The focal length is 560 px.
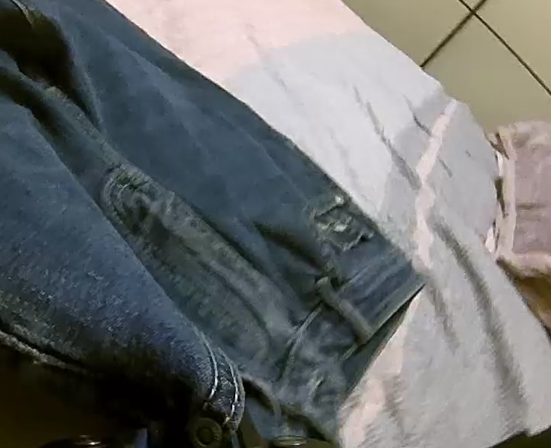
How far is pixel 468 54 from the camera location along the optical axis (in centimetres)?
199.7

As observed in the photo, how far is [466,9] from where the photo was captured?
1.941 meters

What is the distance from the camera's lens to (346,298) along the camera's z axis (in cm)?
37.9

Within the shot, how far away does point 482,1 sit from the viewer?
6.251 ft

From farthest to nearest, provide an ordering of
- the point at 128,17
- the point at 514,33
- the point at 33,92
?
1. the point at 514,33
2. the point at 128,17
3. the point at 33,92

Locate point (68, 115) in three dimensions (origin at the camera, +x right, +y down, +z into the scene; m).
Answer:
(-0.115, -0.063, 0.297)

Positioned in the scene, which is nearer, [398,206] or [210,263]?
[210,263]

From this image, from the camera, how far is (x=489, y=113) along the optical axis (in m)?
2.039

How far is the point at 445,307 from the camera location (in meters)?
0.531

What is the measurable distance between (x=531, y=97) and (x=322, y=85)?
1555 mm

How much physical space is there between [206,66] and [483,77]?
1.730 meters

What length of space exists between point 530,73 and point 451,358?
181.1 centimetres

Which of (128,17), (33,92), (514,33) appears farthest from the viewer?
(514,33)

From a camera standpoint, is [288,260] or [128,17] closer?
[288,260]

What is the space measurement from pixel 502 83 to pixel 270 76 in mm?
1638

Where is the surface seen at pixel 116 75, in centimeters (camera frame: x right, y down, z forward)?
(-10.1, -9.8, 34.5)

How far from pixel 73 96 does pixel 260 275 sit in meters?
0.154

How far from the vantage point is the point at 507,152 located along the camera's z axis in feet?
3.710

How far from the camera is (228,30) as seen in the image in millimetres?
684

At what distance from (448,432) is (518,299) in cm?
34.7

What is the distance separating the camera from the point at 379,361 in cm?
38.7

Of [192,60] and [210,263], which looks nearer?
[210,263]

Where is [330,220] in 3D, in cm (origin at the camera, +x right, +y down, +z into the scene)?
(4.2, -0.3, 42.9)
